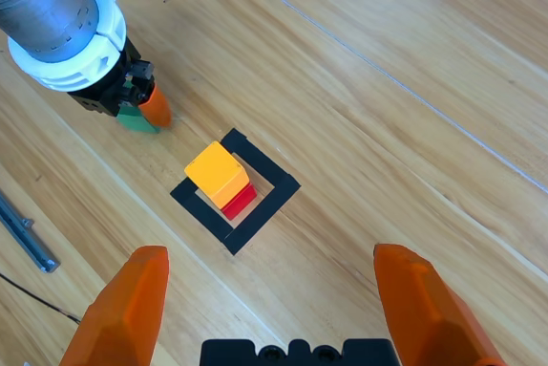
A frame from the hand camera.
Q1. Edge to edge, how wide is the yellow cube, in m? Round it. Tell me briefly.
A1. Close to 0.05 meters.

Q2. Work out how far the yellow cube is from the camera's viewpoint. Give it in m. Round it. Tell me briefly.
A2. 0.33 meters.

